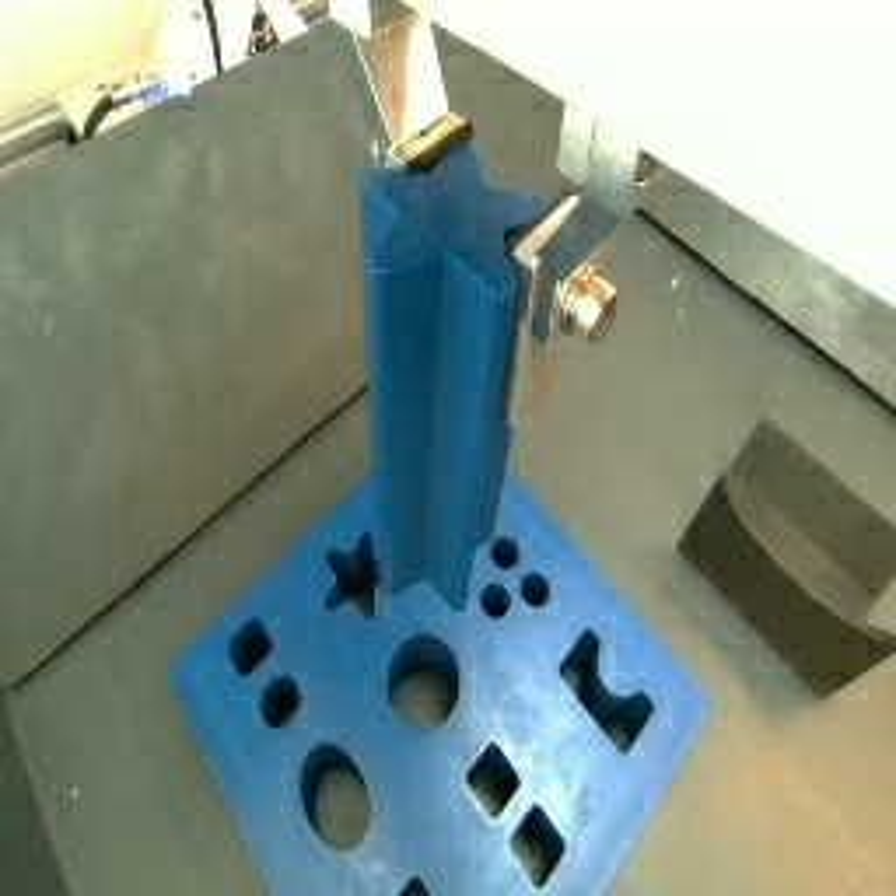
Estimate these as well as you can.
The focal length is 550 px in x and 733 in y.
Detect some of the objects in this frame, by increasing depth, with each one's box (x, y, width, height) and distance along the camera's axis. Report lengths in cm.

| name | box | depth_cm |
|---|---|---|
| blue board with holes | [168, 480, 539, 416] | 30.6 |
| dark gray curved block | [679, 420, 217, 273] | 40.5 |

